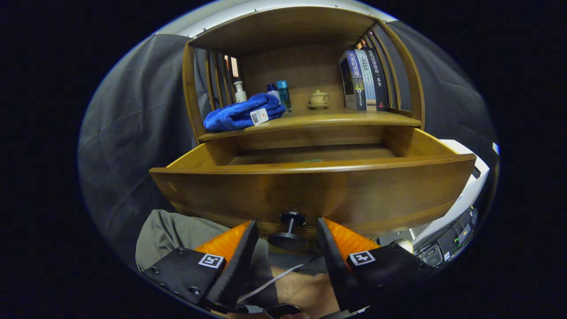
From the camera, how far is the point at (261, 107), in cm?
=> about 31.8 cm
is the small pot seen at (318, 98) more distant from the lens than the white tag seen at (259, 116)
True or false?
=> true
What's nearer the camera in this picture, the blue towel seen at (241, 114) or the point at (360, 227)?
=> the point at (360, 227)
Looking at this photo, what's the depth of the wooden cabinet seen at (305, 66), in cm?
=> about 47.4 cm
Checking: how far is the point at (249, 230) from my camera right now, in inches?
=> about 4.6 in
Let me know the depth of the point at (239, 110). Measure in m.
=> about 0.274 m
